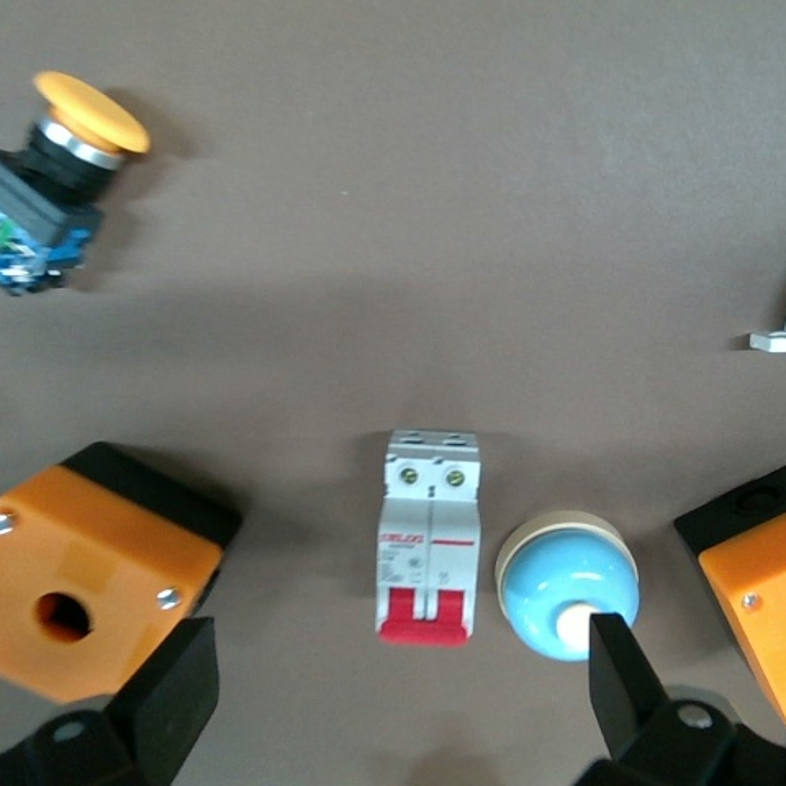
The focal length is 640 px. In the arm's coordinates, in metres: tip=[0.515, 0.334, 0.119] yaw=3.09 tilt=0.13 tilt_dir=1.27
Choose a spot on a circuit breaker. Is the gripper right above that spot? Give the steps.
Circuit breaker: pixel (428, 534)
Spot straight below the gripper: (417, 524)
Gap right in the image ≈ 0.004 m
Gap up in the image ≈ -0.003 m
Image right, in the arm's axes = (cos(yaw), sin(yaw)) = (cos(3.09), sin(3.09)) = (-0.999, 0.052)
Image up, in the arm's axes = (-sin(yaw), cos(yaw)) = (-0.052, -0.999)
Move = gap right · image right + gap up · image up = 0.004 · (-0.999, 0.052) + (-0.003) · (-0.052, -0.999) = (-0.004, 0.003) m
New position = tip + move = (0.515, 0.334) + (-0.004, 0.003) = (0.511, 0.337) m
Length of the move = √((-0.004)² + 0.003²) = 0.005 m
Lined up (within 0.02 m)? 0.005 < 0.02, so yes
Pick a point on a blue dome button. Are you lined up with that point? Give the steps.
Blue dome button: pixel (567, 587)
Spot straight below the gripper: (417, 524)
Gap right in the image ≈ 0.058 m
Gap up in the image ≈ -0.040 m
Image right, in the arm's axes = (cos(yaw), sin(yaw)) = (cos(3.09), sin(3.09)) = (-0.999, 0.052)
Image up, in the arm's axes = (-sin(yaw), cos(yaw)) = (-0.052, -0.999)
Move = gap right · image right + gap up · image up = 0.058 · (-0.999, 0.052) + (-0.040) · (-0.052, -0.999) = (-0.056, 0.043) m
New position = tip + move = (0.515, 0.334) + (-0.056, 0.043) = (0.459, 0.377) m
Length of the move = √((-0.056)² + 0.043²) = 0.071 m
Lined up (within 0.02 m)? 0.071 ≥ 0.02, so no
